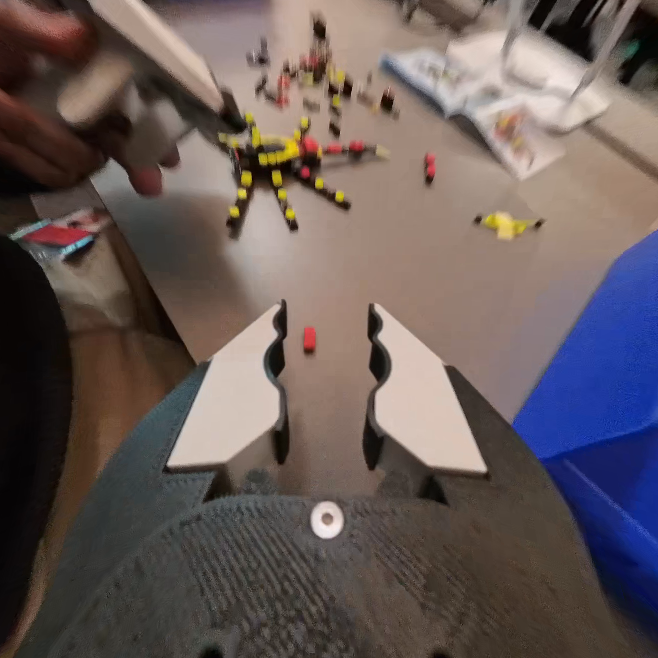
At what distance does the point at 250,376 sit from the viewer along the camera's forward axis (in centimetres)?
8.6

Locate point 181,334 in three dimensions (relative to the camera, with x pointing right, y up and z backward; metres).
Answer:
(-0.103, -0.004, -0.193)

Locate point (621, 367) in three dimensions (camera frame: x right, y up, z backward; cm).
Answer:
(14.9, -2.0, -14.1)

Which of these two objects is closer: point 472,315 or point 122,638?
point 122,638

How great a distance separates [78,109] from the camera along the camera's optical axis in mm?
122

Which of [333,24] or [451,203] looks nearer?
[451,203]

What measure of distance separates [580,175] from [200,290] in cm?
45.1

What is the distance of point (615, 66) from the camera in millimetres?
1697

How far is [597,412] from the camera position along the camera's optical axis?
12.9 cm

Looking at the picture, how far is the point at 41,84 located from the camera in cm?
13.9

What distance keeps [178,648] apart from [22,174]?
234mm

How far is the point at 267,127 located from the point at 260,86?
6.7cm

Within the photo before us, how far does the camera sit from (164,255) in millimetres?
217

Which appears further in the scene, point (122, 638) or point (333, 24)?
point (333, 24)

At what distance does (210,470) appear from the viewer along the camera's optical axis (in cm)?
6.2

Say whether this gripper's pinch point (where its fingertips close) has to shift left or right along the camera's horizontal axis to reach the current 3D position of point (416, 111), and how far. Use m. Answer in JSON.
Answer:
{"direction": "right", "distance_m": 0.111}

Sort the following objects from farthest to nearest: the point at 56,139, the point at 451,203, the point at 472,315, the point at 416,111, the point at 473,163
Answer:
the point at 416,111
the point at 473,163
the point at 451,203
the point at 472,315
the point at 56,139

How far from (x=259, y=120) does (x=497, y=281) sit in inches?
11.70

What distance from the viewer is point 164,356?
0.250 metres

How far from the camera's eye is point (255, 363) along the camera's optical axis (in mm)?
92

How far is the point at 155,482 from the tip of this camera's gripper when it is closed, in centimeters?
11.1

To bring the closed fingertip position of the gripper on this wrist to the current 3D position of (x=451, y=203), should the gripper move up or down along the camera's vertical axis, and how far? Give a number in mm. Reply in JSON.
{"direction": "up", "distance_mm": 115}

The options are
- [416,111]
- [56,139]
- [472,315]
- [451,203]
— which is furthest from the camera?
[416,111]

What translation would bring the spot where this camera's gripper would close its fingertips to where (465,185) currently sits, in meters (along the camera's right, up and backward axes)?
(0.150, 0.143, -0.149)

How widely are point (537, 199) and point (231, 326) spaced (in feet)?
1.154

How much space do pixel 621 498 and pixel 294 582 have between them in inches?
8.94

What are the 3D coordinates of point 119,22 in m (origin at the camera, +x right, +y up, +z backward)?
(-0.083, 0.121, -0.109)
